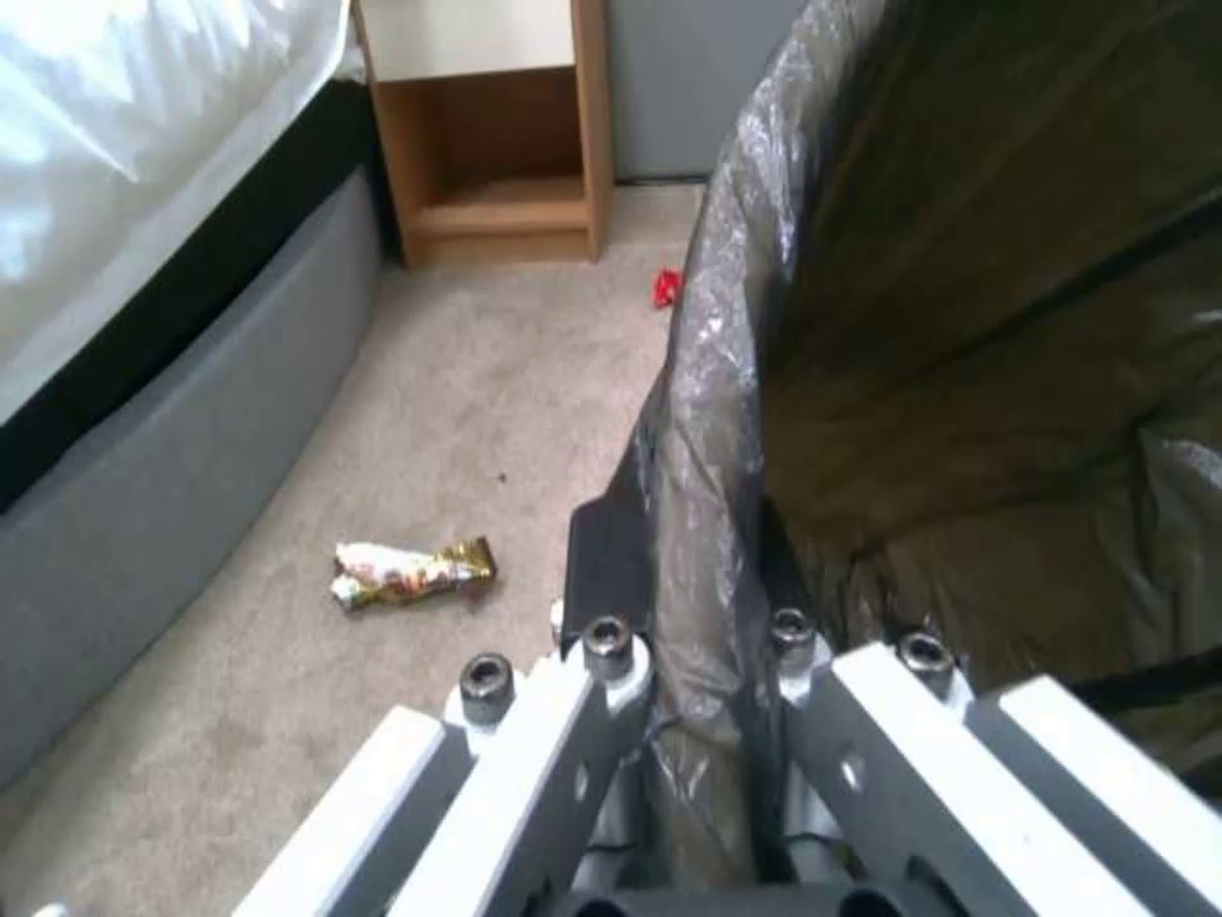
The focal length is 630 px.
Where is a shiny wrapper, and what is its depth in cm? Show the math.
Position in the image: (376, 571)
Endpoints: (336, 577), (495, 571)
Size in pixels = √((495 − 336)² + (577 − 571)²) = 159 px
Actual size ≈ 18.2 cm
Depth = focal length × actual size / size in pixels = 630 × 18.2 / 159 = 72.1 cm
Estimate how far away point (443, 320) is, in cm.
116.7
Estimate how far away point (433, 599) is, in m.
0.727
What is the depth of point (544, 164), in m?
1.469
